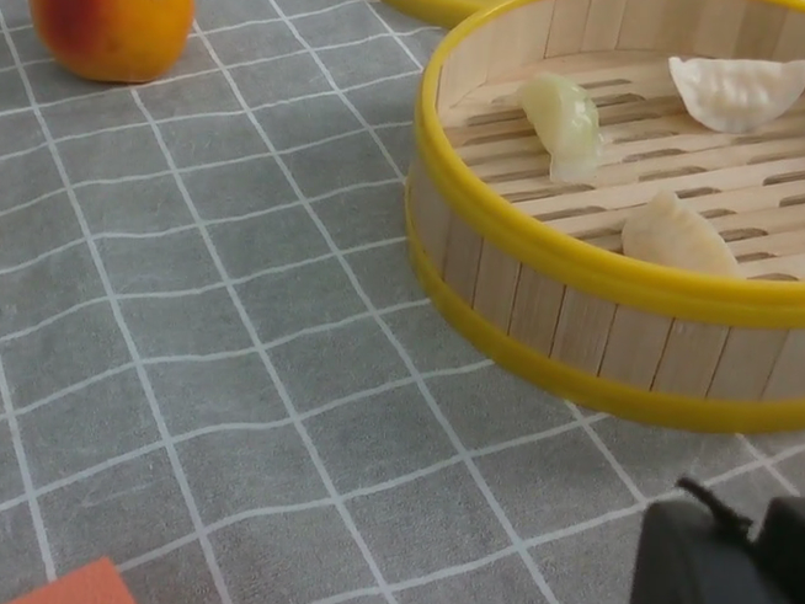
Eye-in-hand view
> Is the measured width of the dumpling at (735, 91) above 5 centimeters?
no
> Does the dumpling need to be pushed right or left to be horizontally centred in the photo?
left
